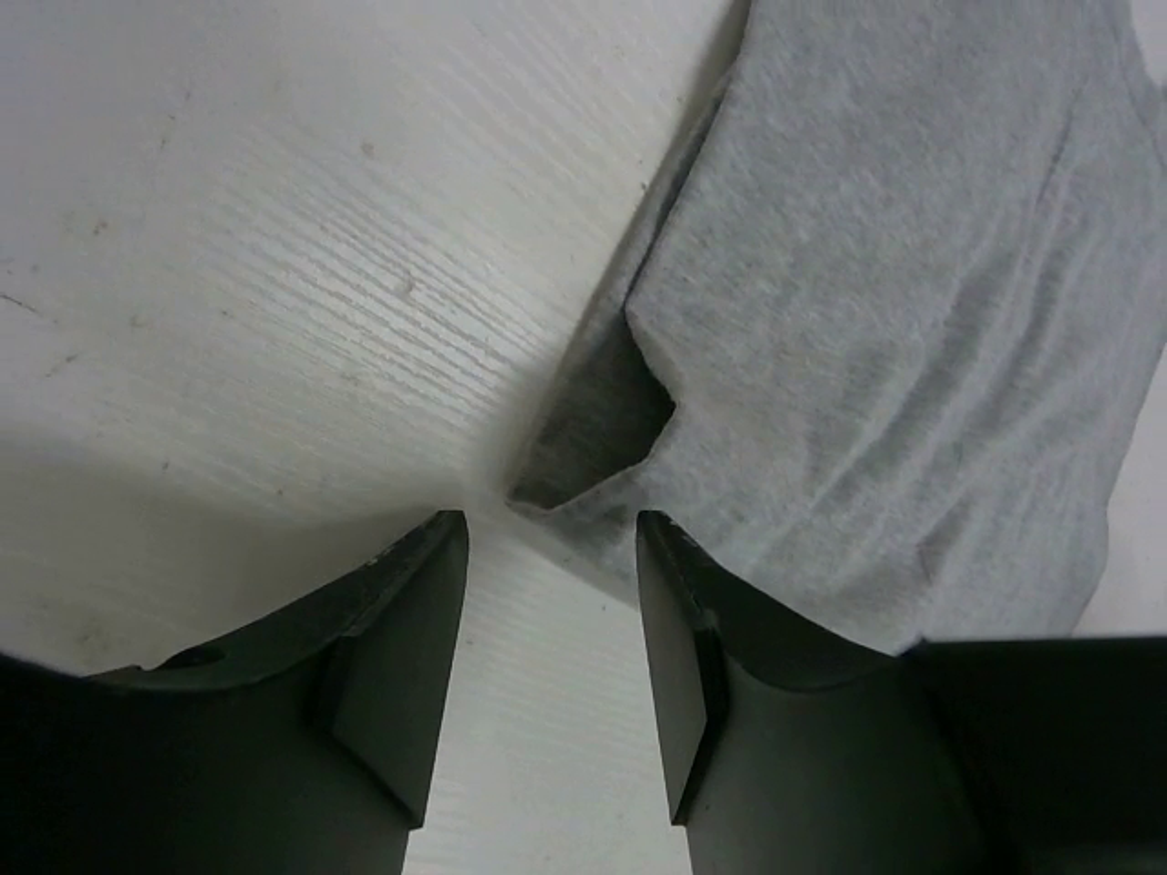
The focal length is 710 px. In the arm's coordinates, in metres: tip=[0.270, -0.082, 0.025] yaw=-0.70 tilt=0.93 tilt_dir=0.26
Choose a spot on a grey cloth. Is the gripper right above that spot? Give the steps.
Grey cloth: at (865, 350)
Where the gripper would land: (508, 512)
Offset right in the image ≈ 0.133 m
Offset up in the image ≈ 0.033 m
Image right, in the arm's axes = (cos(yaw), sin(yaw)) = (cos(-0.70), sin(-0.70)) = (0.765, -0.644)
Image up, in the arm's axes = (-sin(yaw), cos(yaw)) = (0.644, 0.765)
Move = offset right × image right + offset up × image up = 0.133 × (0.765, -0.644) + 0.033 × (0.644, 0.765) = (0.123, -0.060) m
Target = tip + move = (0.270, -0.082) + (0.123, -0.060) = (0.393, -0.142) m
Distance to move = √(0.123² + (-0.060)²) = 0.137 m
Lined up (within 0.02 m)? 0.137 ≥ 0.02, so no
